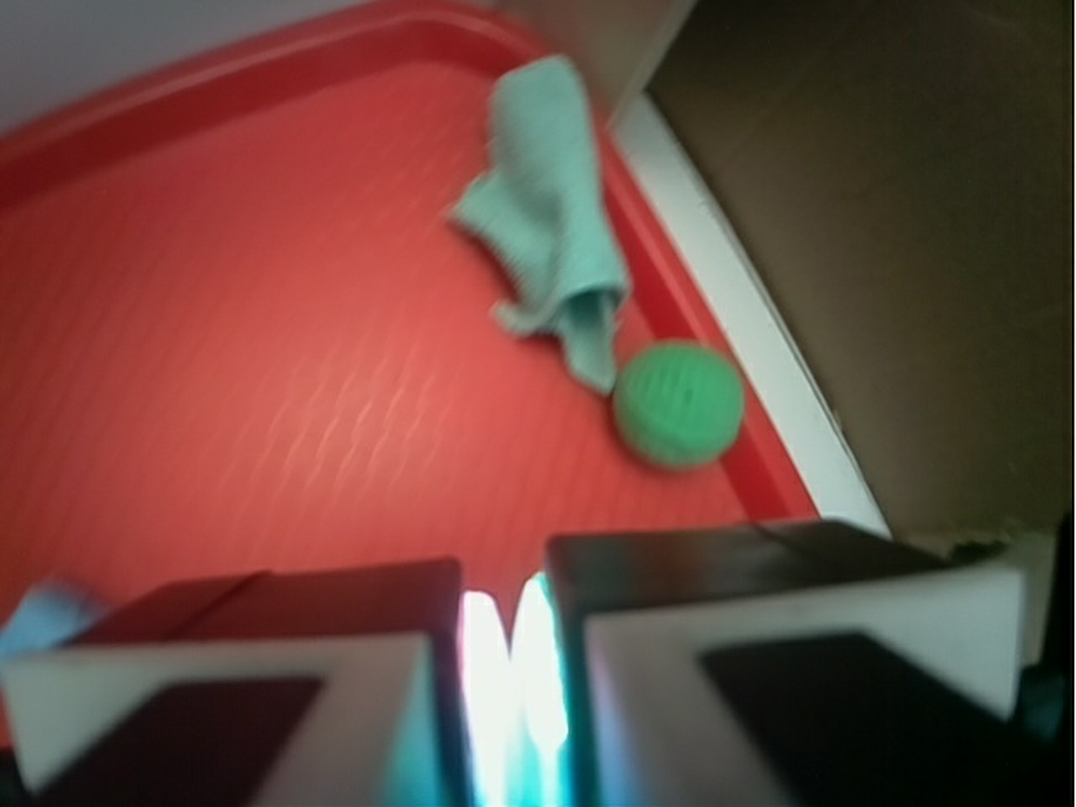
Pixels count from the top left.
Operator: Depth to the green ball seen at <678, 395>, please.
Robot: 17.1 centimeters
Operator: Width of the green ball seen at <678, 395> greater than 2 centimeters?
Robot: yes
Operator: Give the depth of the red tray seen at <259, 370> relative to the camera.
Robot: 17.8 centimeters
